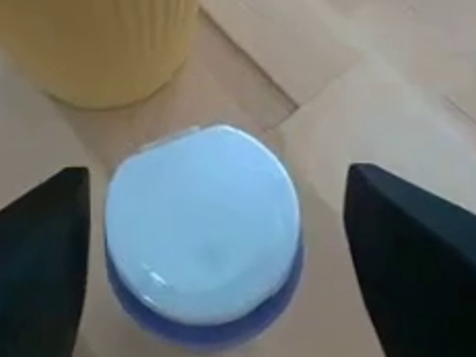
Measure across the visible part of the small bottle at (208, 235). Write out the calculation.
Actual size ≈ 2.6 cm
Endpoints: (105, 244), (302, 228)
Size in pixels = √((302 - 105)² + (244 - 228)²) = 198 px
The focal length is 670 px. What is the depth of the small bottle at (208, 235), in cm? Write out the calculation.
Distance from the camera = focal length × actual size / size in pixels = 670 × 2.6 / 198 = 8.8 cm
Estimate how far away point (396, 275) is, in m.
0.089
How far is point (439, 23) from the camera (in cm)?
20.6
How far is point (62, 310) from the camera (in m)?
0.087
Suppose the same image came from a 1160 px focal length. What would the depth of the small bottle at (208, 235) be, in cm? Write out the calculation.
Distance from the camera = focal length × actual size / size in pixels = 1160 × 2.6 / 198 = 15.2 cm
